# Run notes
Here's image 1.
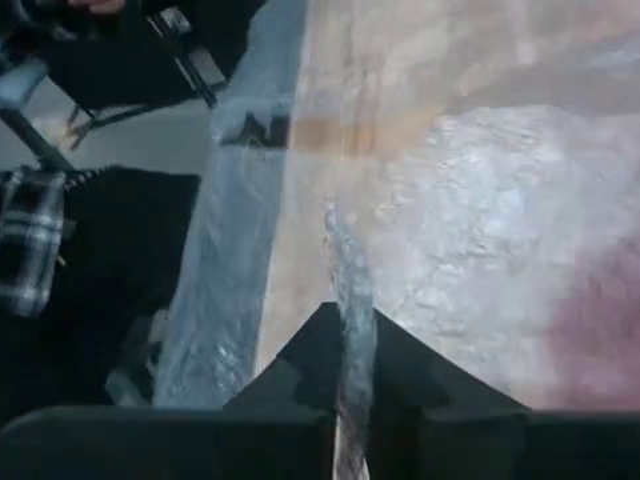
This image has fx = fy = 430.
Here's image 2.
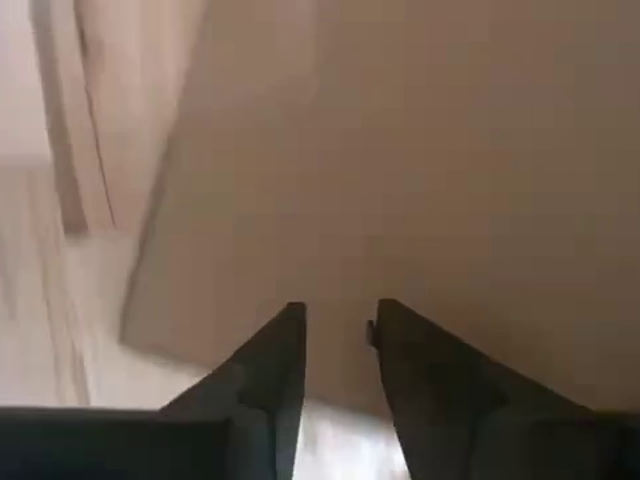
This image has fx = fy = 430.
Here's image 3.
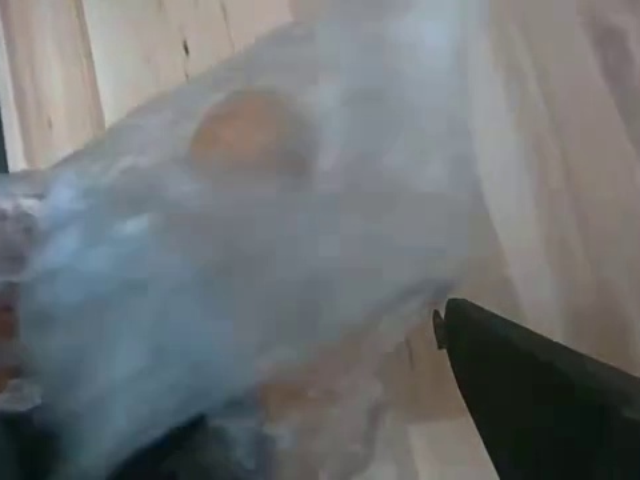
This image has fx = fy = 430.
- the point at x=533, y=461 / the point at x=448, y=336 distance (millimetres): 35
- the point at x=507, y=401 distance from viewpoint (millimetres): 82
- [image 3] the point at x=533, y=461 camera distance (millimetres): 75
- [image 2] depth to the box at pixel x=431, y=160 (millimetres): 119
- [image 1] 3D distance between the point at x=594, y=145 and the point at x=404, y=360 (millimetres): 251
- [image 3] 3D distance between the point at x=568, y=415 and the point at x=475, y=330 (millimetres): 27
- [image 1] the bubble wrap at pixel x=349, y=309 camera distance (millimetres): 98
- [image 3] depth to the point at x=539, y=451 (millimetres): 74
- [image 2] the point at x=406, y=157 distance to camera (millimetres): 123
